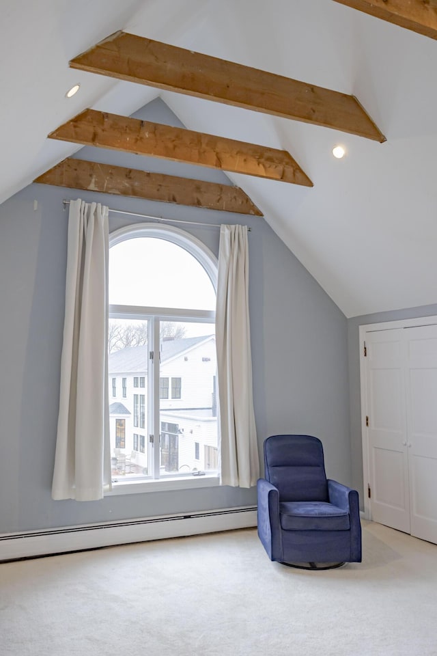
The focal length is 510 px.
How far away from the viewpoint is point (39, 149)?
133 inches

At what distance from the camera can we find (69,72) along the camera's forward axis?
2.60 meters

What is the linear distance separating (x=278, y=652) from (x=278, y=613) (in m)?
0.42

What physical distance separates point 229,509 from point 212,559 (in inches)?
31.7

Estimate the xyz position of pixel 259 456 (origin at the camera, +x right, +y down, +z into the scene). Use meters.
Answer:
(0.38, 1.20, 4.73)

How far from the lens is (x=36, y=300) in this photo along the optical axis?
13.3 ft

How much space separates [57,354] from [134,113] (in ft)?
7.39

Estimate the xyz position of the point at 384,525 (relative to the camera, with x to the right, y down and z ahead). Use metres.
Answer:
(1.54, 1.83, 4.71)

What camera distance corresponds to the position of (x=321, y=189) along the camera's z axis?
4180 millimetres

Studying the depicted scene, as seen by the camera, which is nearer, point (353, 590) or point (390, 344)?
point (353, 590)

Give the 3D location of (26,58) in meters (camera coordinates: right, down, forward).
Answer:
(-0.79, -1.11, 2.10)

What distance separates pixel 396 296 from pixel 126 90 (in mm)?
2822

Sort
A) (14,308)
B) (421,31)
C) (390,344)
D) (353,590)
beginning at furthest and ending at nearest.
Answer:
(390,344) → (14,308) → (353,590) → (421,31)

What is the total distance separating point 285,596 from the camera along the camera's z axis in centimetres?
319

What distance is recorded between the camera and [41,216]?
4.09 metres

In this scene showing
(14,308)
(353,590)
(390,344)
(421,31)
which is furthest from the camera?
(390,344)

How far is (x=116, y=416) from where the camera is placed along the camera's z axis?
14.5ft

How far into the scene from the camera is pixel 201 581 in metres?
3.43

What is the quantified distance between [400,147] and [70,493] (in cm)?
344

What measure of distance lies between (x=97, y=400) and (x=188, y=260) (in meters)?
1.61

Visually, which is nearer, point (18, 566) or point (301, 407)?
point (18, 566)

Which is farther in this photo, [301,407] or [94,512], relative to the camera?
[301,407]

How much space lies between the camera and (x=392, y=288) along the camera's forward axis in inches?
177
